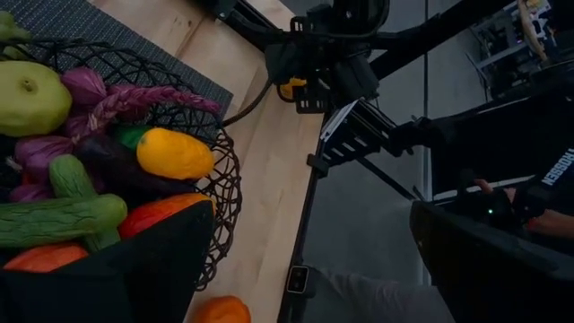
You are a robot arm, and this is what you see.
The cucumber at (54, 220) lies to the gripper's left.
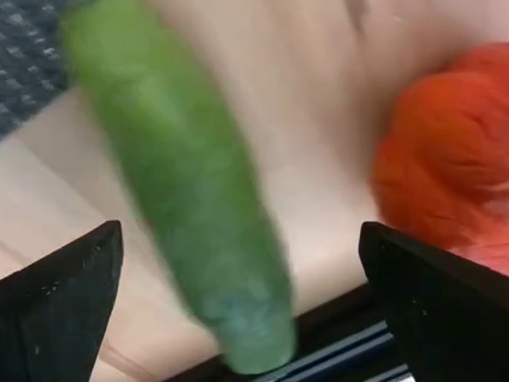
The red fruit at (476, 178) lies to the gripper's right.
